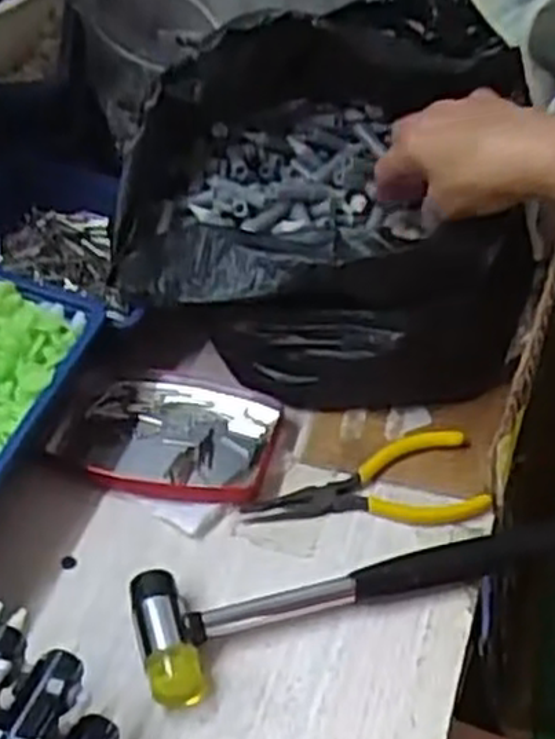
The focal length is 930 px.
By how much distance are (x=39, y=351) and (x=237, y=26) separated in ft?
0.695

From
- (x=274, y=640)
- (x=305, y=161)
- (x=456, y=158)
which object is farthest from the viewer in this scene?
(x=305, y=161)

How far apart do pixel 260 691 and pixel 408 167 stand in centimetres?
28.2

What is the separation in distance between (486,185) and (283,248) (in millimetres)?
107

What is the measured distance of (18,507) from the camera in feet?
1.568

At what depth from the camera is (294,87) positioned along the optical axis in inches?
23.22

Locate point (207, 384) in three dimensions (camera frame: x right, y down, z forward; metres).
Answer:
(-0.041, 0.010, 0.549)

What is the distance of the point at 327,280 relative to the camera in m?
0.492

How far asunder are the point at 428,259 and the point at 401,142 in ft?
0.215

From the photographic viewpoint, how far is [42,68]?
24.42 inches

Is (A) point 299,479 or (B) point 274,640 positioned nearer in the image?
(B) point 274,640

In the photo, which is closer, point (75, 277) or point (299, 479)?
point (299, 479)

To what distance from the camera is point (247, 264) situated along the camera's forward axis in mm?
490

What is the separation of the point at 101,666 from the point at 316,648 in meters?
0.099

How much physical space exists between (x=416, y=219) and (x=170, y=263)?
0.160 m

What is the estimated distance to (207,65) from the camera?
552mm

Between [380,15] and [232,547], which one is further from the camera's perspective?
[380,15]

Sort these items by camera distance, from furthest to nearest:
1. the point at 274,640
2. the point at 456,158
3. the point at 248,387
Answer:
the point at 248,387 > the point at 456,158 > the point at 274,640

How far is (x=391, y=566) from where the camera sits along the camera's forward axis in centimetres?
44.7

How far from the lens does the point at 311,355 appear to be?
0.518 metres

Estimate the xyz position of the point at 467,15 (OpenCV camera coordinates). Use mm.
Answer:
(119, -218, 603)

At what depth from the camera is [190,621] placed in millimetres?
423

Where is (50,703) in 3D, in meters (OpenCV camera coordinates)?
(-0.088, 0.130, 0.355)
